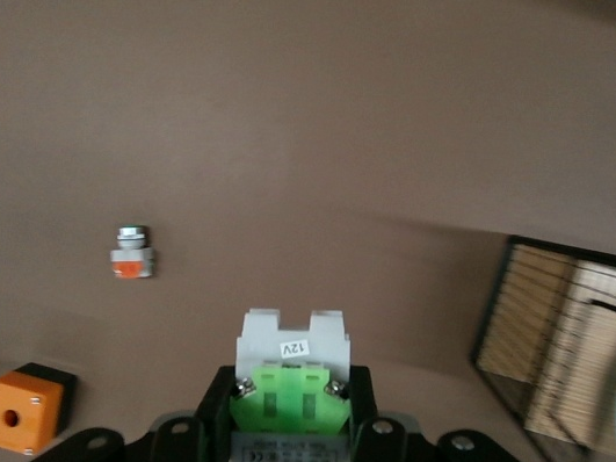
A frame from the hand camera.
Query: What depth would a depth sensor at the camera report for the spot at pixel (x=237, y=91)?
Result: 536 millimeters
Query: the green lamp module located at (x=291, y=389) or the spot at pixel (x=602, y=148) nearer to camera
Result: The green lamp module located at (x=291, y=389)
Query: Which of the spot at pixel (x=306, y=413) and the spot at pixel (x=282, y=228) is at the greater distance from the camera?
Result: The spot at pixel (x=282, y=228)
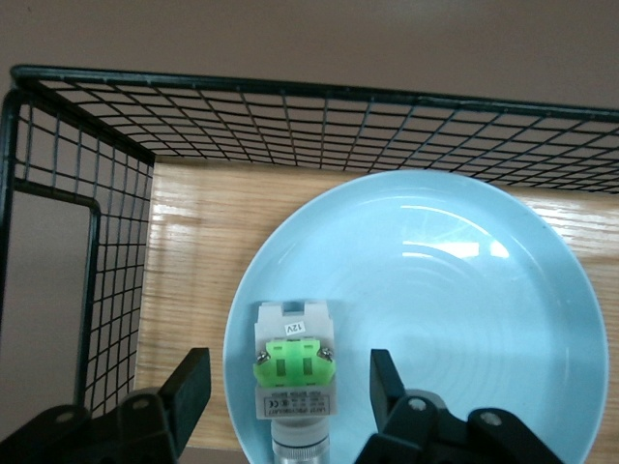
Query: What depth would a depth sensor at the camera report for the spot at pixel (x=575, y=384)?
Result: 188 millimeters
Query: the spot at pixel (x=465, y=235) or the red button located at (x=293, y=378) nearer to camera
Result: The red button located at (x=293, y=378)
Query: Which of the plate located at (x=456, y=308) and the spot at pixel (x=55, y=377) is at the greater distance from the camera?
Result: The spot at pixel (x=55, y=377)
